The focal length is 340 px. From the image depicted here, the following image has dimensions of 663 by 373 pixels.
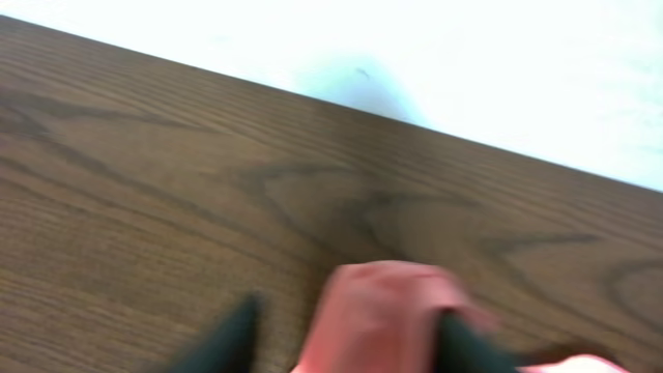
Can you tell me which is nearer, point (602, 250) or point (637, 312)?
point (637, 312)

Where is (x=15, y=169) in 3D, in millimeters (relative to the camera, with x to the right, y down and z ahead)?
(-244, -14, 254)

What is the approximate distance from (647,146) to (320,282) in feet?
0.93

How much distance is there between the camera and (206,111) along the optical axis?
0.30 m

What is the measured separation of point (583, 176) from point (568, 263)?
9.4cm

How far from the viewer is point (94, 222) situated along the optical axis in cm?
24.2

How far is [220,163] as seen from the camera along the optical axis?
276 millimetres

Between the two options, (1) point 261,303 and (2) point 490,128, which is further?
(2) point 490,128

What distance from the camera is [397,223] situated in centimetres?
26.7

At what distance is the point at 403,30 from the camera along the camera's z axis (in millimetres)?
238

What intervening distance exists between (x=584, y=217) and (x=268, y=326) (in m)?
0.31

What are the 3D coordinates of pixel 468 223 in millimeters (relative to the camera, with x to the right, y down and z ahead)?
(110, 29, 274)

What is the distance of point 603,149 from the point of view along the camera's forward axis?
283 millimetres

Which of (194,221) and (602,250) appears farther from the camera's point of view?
(602,250)

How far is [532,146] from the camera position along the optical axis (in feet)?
0.98

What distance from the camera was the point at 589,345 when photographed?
238 millimetres

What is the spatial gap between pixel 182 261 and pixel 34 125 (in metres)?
0.18

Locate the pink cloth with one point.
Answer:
(383,310)
